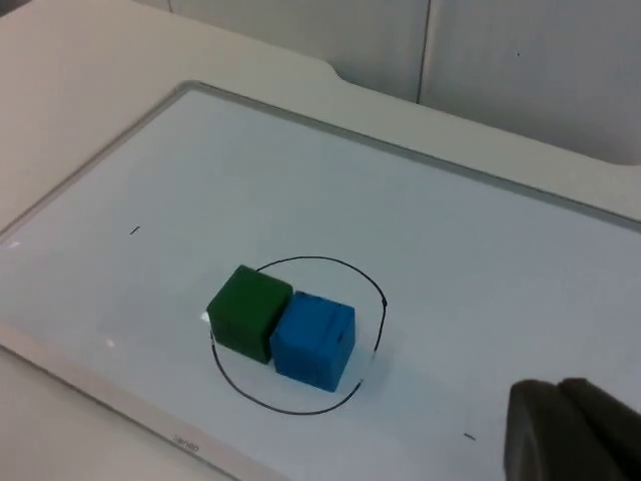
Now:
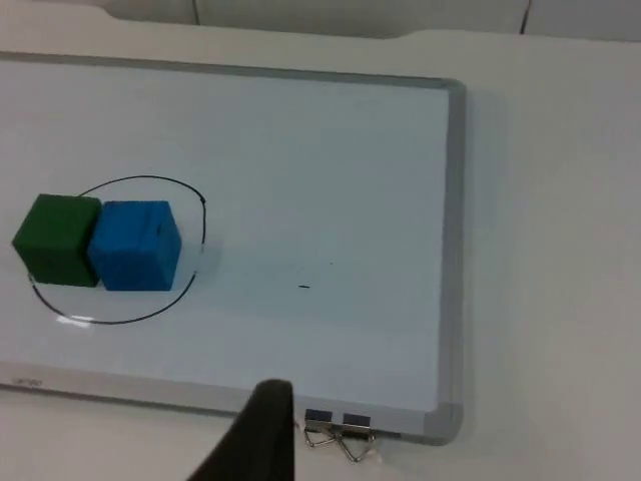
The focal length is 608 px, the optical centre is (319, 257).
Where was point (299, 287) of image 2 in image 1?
[464, 435]
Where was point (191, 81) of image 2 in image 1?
[401, 168]
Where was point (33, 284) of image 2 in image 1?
[213, 342]
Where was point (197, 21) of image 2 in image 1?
[418, 95]
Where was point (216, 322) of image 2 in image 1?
[370, 442]
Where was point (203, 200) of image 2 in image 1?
[385, 303]
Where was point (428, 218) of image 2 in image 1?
[622, 395]
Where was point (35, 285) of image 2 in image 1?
[214, 344]
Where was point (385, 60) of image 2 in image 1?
[609, 189]
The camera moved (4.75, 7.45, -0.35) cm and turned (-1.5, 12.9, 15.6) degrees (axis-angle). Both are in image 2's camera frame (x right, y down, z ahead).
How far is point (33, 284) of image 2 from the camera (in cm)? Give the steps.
Same point in image 1: (213, 342)
Lens distortion: small
With the camera's turn undone = (213, 342) rotated by (1.5, -12.9, -15.6) degrees = (93, 377)
Parallax in y = 377 - 284 = 93 px
Pixels from centre = 377 - 257 = 120 px
Depth = (focal length * move down - pixels from centre * move ahead) / parallax = (608 * 7.45 - 120 * (-0.35)) / 93 = (4529.6 - (-42)) / 93 = 4571.6 / 93 = 49.2 cm
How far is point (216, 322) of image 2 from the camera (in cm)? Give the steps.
Same point in image 1: (370, 442)
Lens distortion: small
With the camera's turn undone = (370, 442) rotated by (1.5, -12.9, -15.6) degrees = (280, 423)
Parallax in y = 423 - 322 = 101 px
Pixels from centre = 423 - 257 = 166 px
Depth = (focal length * move down - pixels from centre * move ahead) / parallax = (608 * 7.45 - 166 * (-0.35)) / 101 = (4529.6 - (-58.1)) / 101 = 4587.7 / 101 = 45.4 cm
